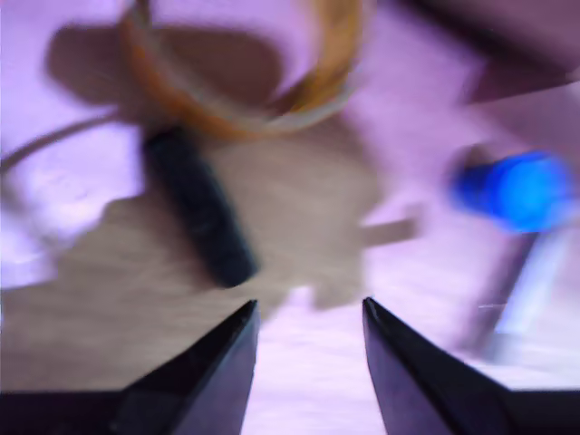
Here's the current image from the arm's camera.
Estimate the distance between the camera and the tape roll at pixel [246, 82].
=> 18.1cm
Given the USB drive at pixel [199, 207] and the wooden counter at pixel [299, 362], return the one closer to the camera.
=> The USB drive
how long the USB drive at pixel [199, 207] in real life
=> 7.0cm
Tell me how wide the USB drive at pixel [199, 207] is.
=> 2.2cm
